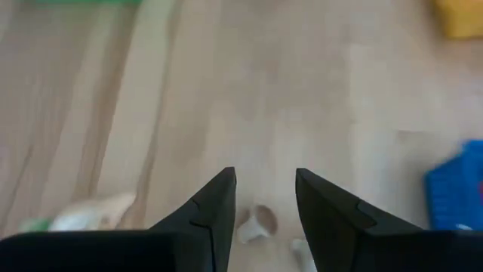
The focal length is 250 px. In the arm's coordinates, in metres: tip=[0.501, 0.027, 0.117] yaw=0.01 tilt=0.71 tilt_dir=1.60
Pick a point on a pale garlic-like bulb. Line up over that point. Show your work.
Pale garlic-like bulb: pixel (255, 225)
Going straight down, the gripper lands at: (256, 202)
Offset right in the image: about -0.001 m
Offset up in the image: about -0.019 m
Image right, in the arm's axes = (cos(yaw), sin(yaw)) = (cos(0.01), sin(0.01)) = (1.000, 0.010)
Image up, in the arm's axes = (-sin(yaw), cos(yaw)) = (-0.010, 1.000)
Move = offset right * image right + offset up * image up = -0.001 * (1.000, 0.010) + (-0.019) * (-0.010, 1.000) = (-0.001, -0.019) m
Target = tip + move = (0.501, 0.027) + (-0.001, -0.019) = (0.500, 0.008) m
Distance to move = sqrt((-0.001)^2 + (-0.019)^2) = 0.019 m
Lined up before the move (within 0.02 m)? 0.019 < 0.02, so yes
